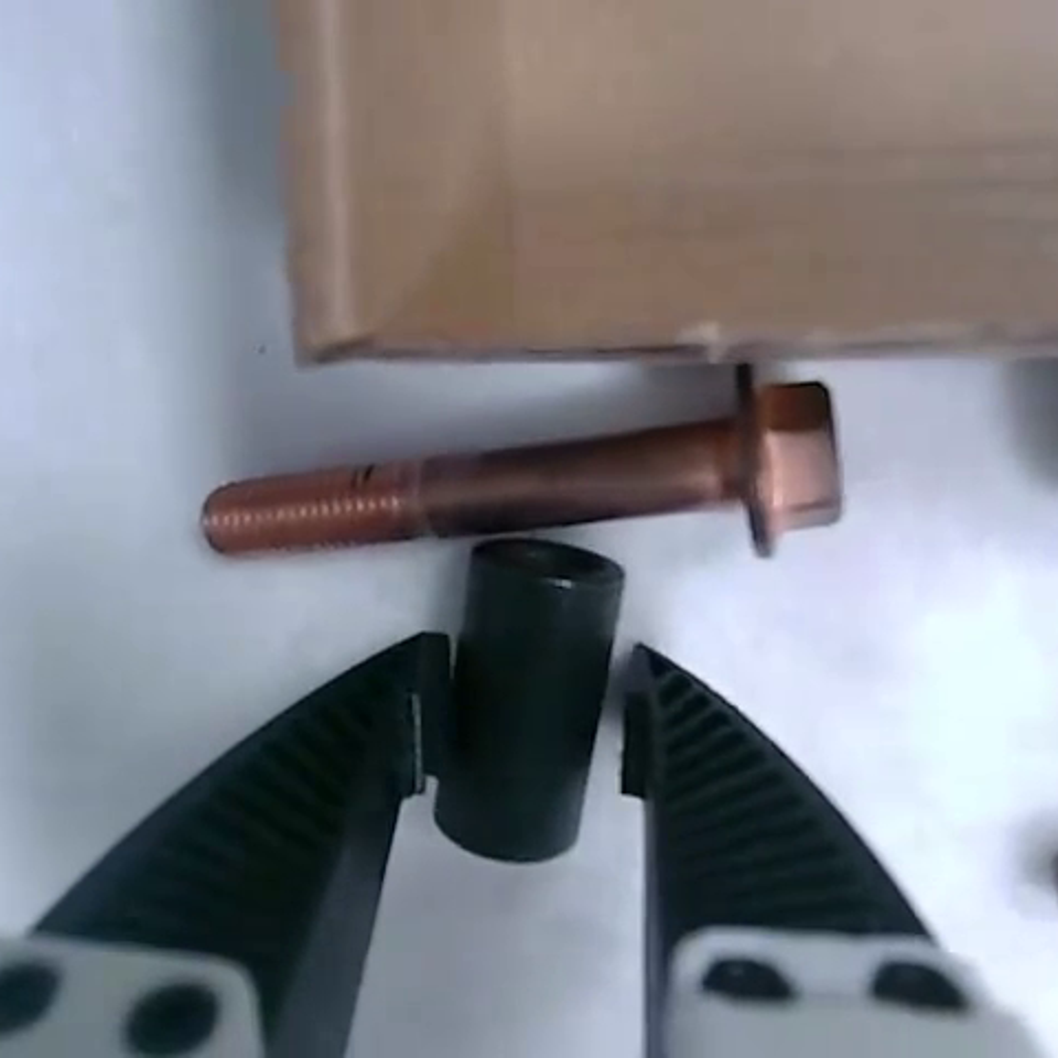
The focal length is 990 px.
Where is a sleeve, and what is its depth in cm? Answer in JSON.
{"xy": [532, 728], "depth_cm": 11.4}
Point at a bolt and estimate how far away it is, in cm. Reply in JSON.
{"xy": [514, 483], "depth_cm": 10.8}
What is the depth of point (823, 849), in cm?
9.2
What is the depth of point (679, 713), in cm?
10.9
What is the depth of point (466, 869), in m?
0.125
